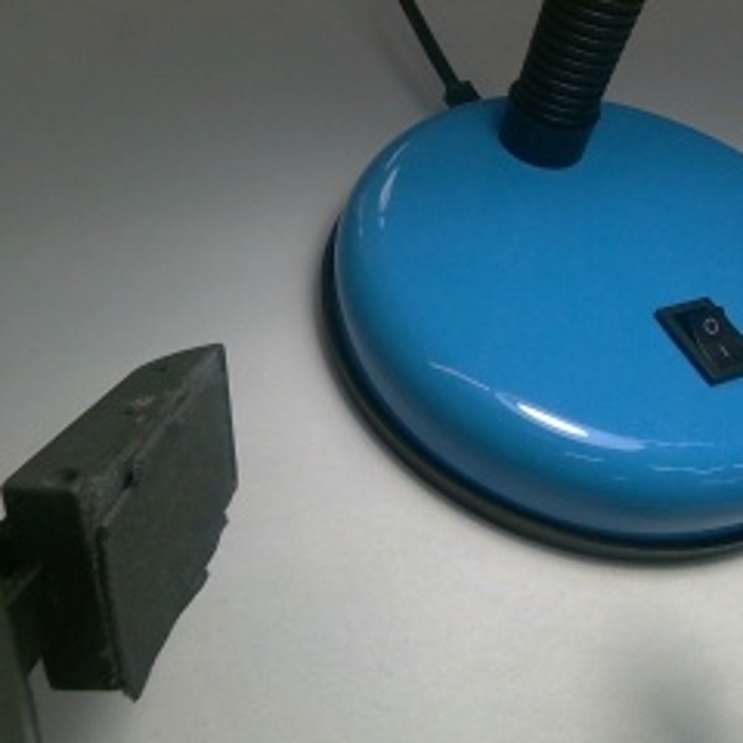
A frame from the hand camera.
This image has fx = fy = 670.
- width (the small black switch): 0.8 inches.
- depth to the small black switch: 5.8 inches.
